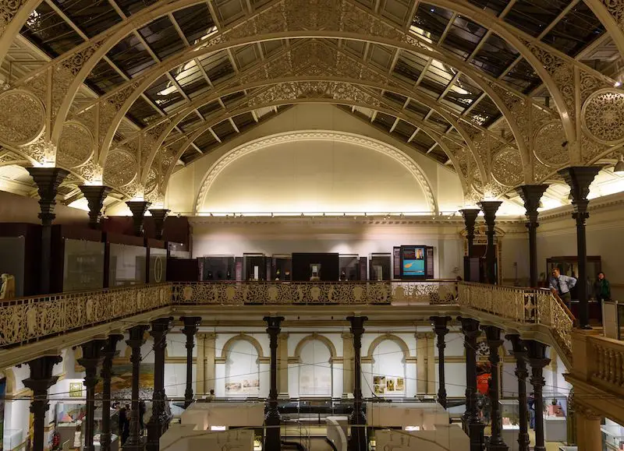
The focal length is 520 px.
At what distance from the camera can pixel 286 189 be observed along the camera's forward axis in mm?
22969

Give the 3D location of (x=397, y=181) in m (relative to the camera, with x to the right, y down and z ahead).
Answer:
(3.77, -1.96, 22.94)

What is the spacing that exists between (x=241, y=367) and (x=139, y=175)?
10.3 metres

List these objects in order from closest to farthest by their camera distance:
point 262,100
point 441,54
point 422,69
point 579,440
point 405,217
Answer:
point 579,440 → point 441,54 → point 422,69 → point 262,100 → point 405,217

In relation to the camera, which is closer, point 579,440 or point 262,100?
point 579,440

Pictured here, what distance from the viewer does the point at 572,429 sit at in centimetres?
1806

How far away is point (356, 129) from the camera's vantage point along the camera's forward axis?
2289cm

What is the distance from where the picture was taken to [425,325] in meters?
23.3

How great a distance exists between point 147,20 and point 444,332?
44.3 feet

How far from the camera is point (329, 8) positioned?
43.7 ft

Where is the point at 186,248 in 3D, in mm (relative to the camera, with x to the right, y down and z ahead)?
(-5414, 972, 22312)

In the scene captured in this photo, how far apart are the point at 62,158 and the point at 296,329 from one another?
44.7 feet

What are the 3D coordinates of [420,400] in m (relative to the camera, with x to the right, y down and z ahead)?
(3.39, 5.47, 16.17)

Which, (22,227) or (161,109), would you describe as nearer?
(22,227)

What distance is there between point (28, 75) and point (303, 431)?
592 inches

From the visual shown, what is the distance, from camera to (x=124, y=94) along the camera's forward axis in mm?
13766

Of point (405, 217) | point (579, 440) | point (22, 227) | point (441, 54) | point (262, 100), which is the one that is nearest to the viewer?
point (579, 440)

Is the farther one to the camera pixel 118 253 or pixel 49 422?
pixel 49 422

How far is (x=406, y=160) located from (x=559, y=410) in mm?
11580

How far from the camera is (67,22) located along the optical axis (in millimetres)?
10430

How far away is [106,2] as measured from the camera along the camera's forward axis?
10.6 m

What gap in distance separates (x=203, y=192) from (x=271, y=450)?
11243mm

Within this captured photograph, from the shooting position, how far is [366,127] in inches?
902
